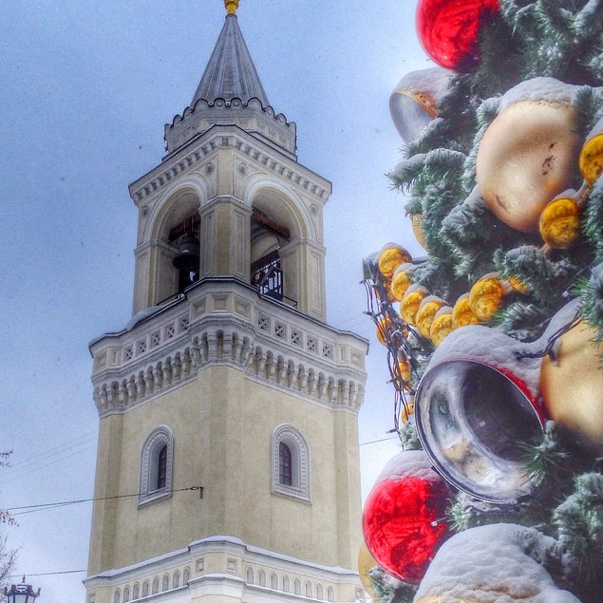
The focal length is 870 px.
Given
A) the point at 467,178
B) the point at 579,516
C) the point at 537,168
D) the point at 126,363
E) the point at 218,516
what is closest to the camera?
the point at 579,516

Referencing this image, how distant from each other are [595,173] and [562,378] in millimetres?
729

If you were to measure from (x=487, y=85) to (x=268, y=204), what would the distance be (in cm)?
2290

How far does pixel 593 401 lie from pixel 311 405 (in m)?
21.2

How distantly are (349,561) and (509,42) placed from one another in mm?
19622

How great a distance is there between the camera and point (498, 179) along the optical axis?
132 inches

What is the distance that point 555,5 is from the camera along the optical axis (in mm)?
3615

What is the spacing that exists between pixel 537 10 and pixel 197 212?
23522mm

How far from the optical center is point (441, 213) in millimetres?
4015

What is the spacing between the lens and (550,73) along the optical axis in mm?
3697

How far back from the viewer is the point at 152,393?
76.5ft

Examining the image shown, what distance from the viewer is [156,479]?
73.1 ft

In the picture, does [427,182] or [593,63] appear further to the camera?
[427,182]

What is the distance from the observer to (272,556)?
20.4 meters

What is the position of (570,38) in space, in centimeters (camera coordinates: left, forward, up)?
(-110, 360, 108)

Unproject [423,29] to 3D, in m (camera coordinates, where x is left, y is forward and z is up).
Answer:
(-0.59, 4.20, 1.31)

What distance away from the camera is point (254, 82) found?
29.5 meters

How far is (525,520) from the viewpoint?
312cm

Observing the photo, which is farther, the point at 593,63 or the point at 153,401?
the point at 153,401

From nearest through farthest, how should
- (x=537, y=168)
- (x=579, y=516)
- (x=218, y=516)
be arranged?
(x=579, y=516) < (x=537, y=168) < (x=218, y=516)

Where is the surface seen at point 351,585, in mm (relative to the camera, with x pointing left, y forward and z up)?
(-1268, 21792, -7164)

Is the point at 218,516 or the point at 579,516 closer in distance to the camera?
the point at 579,516

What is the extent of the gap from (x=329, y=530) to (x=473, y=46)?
19.5m
